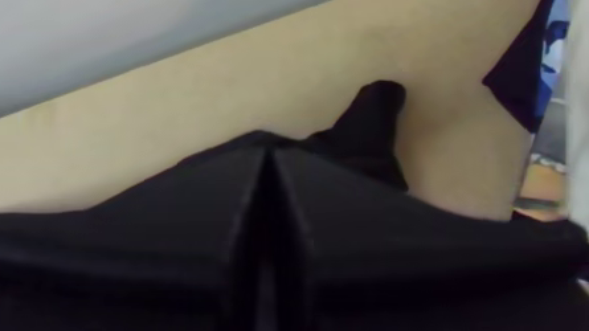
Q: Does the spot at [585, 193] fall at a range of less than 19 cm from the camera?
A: yes
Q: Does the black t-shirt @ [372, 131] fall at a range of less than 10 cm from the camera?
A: no
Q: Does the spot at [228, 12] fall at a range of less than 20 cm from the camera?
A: no
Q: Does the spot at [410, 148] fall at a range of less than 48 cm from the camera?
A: yes
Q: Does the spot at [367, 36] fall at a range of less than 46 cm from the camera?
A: yes
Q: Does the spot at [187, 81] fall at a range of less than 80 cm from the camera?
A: yes
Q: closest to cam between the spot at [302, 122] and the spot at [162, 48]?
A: the spot at [302, 122]
